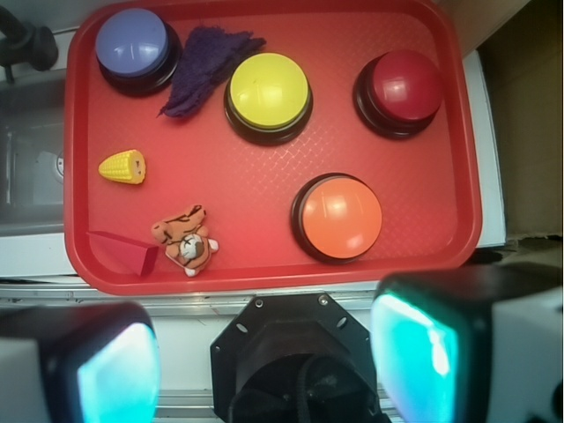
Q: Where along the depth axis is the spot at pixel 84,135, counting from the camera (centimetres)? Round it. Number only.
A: 28
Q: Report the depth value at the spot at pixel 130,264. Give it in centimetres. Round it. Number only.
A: 26
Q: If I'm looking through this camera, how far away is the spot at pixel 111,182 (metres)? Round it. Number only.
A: 0.29
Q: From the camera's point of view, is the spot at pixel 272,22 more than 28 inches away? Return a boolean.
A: false
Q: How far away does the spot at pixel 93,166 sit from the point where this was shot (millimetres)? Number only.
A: 286
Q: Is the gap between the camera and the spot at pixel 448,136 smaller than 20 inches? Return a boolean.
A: true
